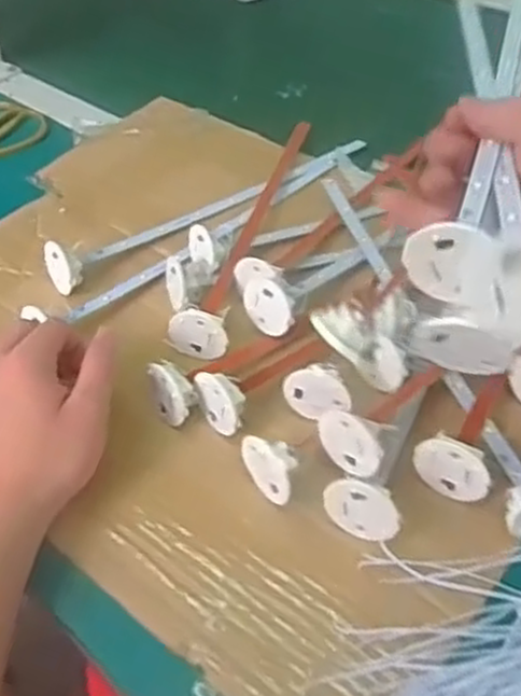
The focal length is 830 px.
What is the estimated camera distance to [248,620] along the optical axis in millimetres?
431

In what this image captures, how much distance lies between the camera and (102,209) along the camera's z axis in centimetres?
66.0

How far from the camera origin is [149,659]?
42.1cm

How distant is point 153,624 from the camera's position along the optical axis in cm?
43.1

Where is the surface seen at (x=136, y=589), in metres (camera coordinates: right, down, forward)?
(-0.066, 0.123, 0.441)

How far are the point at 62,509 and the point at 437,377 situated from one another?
0.226 metres

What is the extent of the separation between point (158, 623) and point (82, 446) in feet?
0.316

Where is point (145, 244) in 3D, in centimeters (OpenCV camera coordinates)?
(-8.7, -7.9, 61.3)

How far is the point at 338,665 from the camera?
413mm

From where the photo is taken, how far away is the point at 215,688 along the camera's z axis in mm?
411

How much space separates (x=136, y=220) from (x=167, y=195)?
0.122 ft

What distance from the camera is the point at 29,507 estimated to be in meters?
0.433

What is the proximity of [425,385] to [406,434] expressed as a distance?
3.5 centimetres

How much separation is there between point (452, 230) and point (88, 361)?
0.233m

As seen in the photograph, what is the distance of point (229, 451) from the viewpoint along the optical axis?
1.647 ft

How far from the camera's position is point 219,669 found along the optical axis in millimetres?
417

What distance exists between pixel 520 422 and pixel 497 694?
15.5 cm

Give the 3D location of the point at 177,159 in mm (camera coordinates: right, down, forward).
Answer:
(-74, -165, 705)
